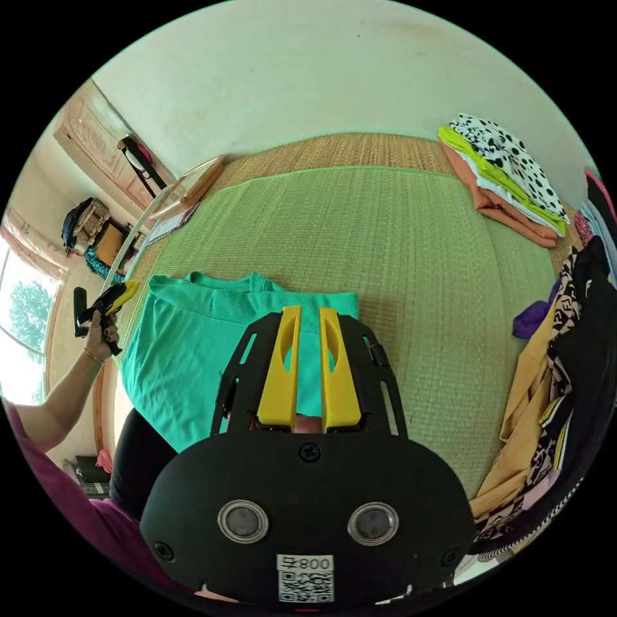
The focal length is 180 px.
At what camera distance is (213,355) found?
30.2 centimetres

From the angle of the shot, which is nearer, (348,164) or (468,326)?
(468,326)

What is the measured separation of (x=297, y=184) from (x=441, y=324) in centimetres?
48.2

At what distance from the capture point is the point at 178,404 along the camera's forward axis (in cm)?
26.3

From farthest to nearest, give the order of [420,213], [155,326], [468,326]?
[155,326] → [420,213] → [468,326]

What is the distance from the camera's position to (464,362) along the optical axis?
0.195 metres

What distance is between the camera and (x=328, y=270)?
310 millimetres

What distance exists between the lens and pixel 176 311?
37.7cm

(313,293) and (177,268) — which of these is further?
(177,268)

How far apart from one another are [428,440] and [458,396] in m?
0.073

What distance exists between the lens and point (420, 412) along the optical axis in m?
0.195

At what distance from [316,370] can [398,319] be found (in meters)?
0.140

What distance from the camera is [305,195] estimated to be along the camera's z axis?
39.9cm

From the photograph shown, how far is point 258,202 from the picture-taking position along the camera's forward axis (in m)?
0.446

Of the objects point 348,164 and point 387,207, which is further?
point 348,164

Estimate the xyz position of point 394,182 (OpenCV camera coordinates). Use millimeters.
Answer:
(202, -315, 339)

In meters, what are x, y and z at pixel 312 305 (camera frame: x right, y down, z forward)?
(0.002, -0.013, 0.276)

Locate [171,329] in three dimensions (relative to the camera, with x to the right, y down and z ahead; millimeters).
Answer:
(-335, 37, 356)

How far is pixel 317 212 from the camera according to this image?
0.367 m

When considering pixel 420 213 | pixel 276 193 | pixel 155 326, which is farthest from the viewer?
pixel 276 193

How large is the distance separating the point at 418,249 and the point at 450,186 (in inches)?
9.99

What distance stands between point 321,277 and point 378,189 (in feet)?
0.872

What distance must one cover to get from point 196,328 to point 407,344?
39.4 cm
